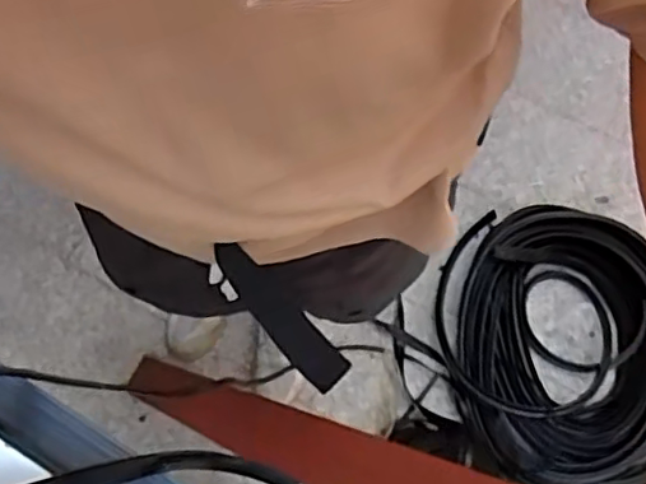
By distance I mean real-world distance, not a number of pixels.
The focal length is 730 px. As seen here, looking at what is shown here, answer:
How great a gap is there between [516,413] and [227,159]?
1239 millimetres

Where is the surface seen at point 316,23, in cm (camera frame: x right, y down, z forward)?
(-0.3, -8.5, 27.8)

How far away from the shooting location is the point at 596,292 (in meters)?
1.59

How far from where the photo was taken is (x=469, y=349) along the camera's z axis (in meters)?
1.53

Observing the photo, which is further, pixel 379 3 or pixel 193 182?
pixel 193 182

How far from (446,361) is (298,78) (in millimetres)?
1284

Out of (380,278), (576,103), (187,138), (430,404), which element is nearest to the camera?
(187,138)

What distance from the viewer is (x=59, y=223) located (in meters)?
1.62

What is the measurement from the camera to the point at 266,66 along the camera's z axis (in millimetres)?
298

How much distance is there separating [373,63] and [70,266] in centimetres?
140.6

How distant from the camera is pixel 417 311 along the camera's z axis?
62.18 inches

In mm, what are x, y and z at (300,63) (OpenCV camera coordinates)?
(-10, -75, 300)

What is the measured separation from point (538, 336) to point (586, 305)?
12.3 cm

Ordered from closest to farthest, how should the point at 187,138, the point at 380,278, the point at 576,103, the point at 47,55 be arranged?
the point at 47,55, the point at 187,138, the point at 380,278, the point at 576,103

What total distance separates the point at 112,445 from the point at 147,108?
0.645 ft

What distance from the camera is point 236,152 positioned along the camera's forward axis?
368 mm

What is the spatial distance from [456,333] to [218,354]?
0.50 metres

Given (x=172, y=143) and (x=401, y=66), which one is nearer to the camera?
(x=401, y=66)

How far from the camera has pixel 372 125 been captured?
0.38 m

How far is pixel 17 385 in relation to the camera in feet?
1.32

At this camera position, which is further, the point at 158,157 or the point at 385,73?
the point at 158,157

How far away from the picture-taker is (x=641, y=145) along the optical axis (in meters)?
0.40

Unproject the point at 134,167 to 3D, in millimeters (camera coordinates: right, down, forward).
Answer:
(-99, -39, 377)
